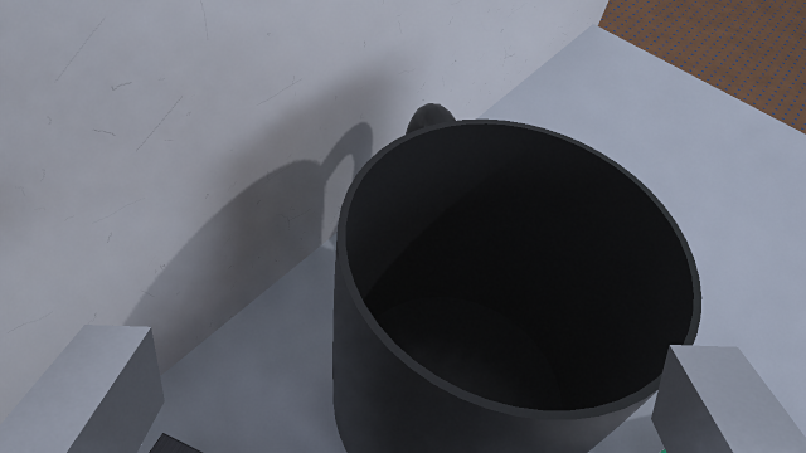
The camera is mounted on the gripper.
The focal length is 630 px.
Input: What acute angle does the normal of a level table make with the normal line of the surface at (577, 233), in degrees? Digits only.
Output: 88
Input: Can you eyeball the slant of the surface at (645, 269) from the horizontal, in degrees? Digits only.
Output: 89
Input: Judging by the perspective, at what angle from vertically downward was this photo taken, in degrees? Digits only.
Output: 40
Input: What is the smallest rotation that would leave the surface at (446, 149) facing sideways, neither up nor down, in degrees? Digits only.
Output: 0
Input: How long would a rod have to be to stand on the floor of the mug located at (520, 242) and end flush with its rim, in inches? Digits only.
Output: 3.5
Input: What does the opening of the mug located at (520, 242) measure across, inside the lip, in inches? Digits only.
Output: 3.4
